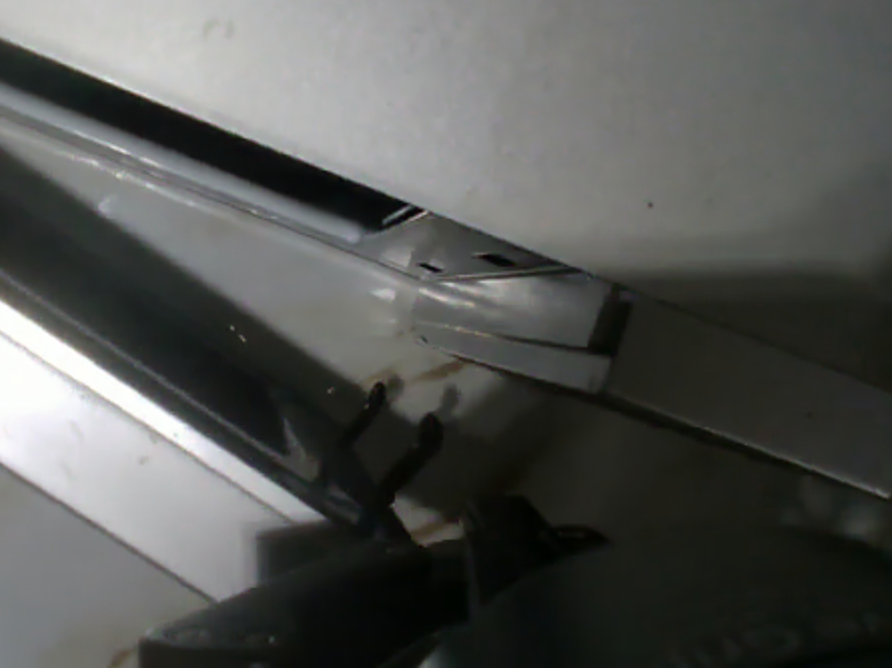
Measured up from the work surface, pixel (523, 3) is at 27.9 cm.
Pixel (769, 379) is 27.1 cm above the work surface.
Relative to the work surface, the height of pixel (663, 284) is 27.3 cm.
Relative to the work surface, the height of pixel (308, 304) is 0.0 cm.
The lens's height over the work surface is 46.5 cm.
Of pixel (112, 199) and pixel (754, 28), pixel (754, 28) is higher.
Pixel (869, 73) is 28.1 cm above the work surface.
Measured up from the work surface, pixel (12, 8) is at 27.2 cm.
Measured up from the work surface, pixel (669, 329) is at 27.1 cm.
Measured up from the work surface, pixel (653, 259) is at 27.3 cm.
